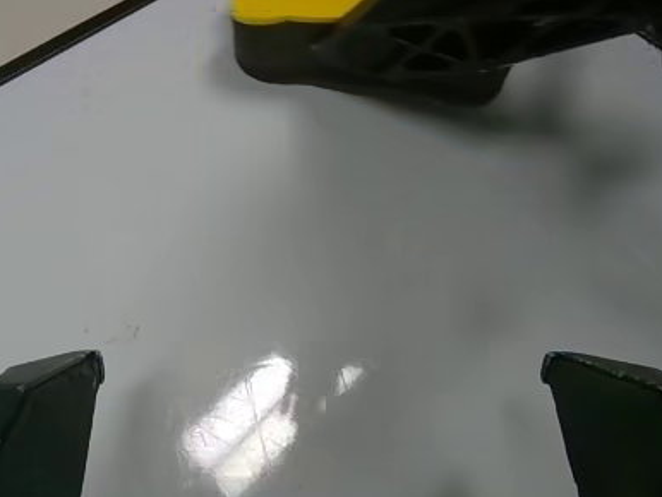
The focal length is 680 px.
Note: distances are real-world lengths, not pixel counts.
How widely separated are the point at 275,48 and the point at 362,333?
0.230 ft

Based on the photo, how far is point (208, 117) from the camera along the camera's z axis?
0.535 ft

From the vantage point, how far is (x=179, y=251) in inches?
5.55

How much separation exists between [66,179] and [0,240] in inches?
0.79

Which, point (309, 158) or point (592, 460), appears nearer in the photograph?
point (592, 460)

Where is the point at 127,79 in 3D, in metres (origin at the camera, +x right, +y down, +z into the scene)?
(-0.049, -0.041, 0.164)

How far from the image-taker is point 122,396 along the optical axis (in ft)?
0.398

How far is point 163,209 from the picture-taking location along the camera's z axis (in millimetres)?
145

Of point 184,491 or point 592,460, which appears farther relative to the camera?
point 184,491

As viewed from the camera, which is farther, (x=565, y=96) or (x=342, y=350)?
(x=565, y=96)

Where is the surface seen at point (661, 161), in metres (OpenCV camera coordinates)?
(0.086, -0.022, 0.186)

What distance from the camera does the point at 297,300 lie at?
0.141 meters

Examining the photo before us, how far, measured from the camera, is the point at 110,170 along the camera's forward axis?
14.8 cm

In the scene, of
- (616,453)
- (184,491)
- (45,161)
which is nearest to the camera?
(616,453)

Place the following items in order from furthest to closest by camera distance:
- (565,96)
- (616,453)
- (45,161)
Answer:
(565,96), (45,161), (616,453)

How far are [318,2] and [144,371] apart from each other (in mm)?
87

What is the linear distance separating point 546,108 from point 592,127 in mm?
13

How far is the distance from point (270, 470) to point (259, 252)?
0.155 ft

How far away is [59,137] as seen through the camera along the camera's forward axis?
14.9 centimetres

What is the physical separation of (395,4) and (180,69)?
0.193 feet

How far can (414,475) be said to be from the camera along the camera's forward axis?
4.91 inches

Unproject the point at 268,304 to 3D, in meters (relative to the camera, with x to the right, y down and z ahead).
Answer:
(-0.013, 0.012, 0.139)

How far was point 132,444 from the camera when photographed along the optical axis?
0.117 m
